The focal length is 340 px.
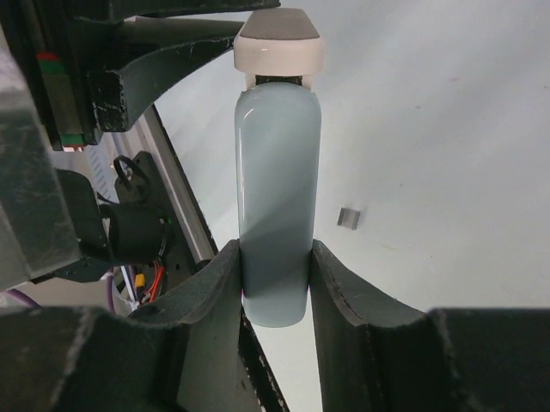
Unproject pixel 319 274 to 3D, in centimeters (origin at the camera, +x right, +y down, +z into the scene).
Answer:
(1.4, 2.2, 11.3)

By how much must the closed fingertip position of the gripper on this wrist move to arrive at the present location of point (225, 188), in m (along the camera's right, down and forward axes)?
(-0.051, -0.037, 0.183)

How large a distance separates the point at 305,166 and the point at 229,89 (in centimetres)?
26.0

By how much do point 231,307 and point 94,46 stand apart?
11.8 centimetres

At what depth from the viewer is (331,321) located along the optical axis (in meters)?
0.090

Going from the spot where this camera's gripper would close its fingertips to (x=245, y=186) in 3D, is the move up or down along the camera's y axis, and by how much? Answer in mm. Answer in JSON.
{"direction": "up", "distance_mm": 24}

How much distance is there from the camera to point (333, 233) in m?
0.265

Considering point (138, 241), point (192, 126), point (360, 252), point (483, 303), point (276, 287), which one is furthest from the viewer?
point (192, 126)

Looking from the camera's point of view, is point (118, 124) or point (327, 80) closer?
point (118, 124)

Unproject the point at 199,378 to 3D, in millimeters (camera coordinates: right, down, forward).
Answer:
(-16, 35, 69)

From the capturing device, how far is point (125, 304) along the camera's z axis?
41.0cm

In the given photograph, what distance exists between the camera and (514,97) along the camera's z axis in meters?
0.205

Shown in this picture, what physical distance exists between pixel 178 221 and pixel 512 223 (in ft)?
0.918

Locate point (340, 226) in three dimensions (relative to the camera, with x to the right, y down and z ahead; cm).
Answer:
(4.8, 1.4, 26.2)

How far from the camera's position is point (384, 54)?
254 millimetres

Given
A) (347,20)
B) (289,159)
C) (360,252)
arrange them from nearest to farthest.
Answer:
(289,159) < (360,252) < (347,20)

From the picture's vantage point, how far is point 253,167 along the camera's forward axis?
0.367 feet

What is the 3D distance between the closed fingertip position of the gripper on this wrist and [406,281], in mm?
126

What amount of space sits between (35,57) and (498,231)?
0.250 m

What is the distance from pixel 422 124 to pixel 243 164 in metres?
0.172

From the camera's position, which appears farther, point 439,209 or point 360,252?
point 360,252

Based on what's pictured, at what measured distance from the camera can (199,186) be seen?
352mm

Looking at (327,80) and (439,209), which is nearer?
(439,209)

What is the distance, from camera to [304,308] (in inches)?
5.45

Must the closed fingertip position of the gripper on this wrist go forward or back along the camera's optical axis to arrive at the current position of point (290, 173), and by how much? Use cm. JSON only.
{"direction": "back", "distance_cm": 3.7}

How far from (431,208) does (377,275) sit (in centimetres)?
6.0

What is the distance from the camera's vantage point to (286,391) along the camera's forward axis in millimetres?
277
